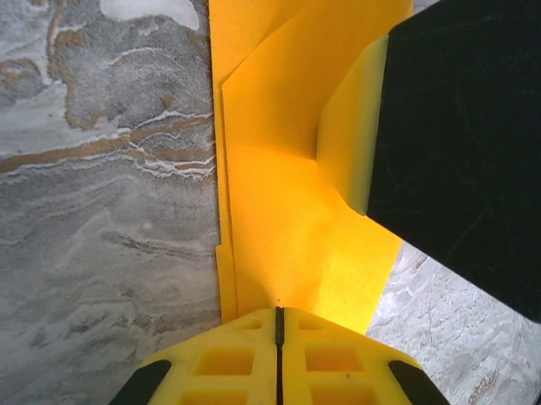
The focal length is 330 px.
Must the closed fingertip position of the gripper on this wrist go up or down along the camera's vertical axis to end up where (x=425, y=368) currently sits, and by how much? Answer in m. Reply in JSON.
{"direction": "down", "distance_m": 0.046}

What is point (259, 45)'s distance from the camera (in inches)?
3.46

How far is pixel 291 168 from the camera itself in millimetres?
96

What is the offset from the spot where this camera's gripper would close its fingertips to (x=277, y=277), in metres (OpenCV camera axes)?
(0.000, -0.014, 0.003)

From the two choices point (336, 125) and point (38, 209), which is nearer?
point (38, 209)

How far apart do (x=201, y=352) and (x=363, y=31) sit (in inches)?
4.35

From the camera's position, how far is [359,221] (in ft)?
0.38

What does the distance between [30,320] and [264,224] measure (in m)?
0.06

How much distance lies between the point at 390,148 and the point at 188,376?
0.06 m

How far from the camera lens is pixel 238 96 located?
0.09m

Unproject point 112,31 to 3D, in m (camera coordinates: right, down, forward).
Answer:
(-0.033, -0.035, 0.067)

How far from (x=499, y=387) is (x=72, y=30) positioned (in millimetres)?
308

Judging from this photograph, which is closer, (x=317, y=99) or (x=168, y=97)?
(x=168, y=97)

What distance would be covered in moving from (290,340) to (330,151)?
1.83 inches

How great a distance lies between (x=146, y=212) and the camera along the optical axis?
7.3 cm

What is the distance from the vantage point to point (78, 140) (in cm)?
6.4

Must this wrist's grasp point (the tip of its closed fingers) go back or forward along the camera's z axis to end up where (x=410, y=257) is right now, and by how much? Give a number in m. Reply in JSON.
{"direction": "forward", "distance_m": 0.053}

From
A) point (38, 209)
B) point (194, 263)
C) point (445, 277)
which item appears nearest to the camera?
point (38, 209)

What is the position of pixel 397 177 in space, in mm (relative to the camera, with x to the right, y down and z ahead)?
(23, -5, 62)

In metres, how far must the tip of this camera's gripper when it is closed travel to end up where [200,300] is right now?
0.03

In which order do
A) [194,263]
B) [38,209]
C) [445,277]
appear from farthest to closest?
[445,277]
[194,263]
[38,209]

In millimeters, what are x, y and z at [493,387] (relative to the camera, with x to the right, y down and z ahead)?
(150, 127, 225)

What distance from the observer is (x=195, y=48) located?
7.8 cm

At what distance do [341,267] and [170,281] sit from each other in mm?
60

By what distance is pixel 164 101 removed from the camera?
74 mm

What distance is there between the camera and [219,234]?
0.279 ft

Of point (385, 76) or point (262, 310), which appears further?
point (262, 310)
